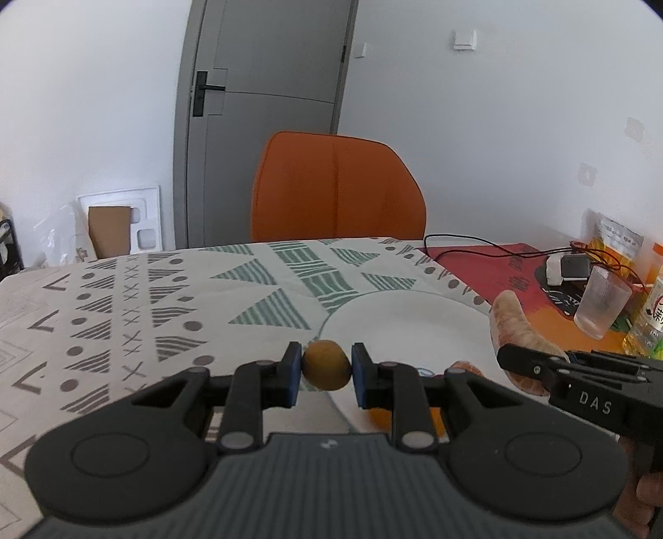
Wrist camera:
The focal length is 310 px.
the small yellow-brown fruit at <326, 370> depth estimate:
0.128 m
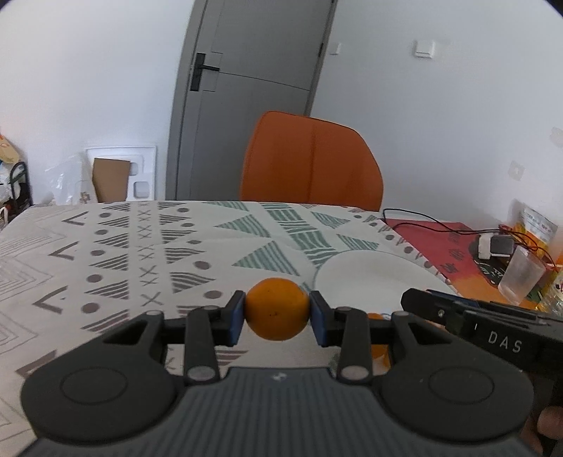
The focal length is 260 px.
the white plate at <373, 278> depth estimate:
0.304 m
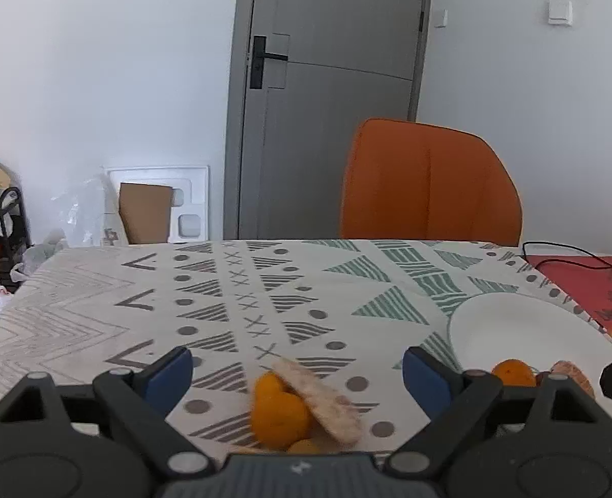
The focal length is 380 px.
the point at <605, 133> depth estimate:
0.739 m
